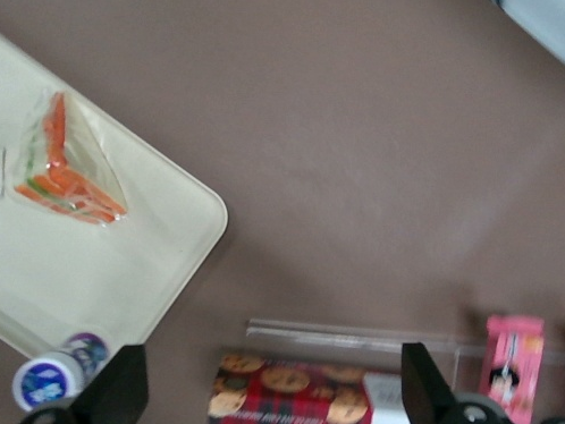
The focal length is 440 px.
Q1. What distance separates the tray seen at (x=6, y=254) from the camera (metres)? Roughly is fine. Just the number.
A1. 0.50

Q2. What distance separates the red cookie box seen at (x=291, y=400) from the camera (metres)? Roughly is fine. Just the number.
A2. 0.39

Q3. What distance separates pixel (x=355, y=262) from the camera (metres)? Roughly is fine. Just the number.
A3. 0.50

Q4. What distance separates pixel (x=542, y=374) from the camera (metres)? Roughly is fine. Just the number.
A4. 0.50

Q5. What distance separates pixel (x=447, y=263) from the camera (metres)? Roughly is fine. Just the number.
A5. 0.50

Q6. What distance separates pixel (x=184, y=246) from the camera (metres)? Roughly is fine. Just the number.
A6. 0.50

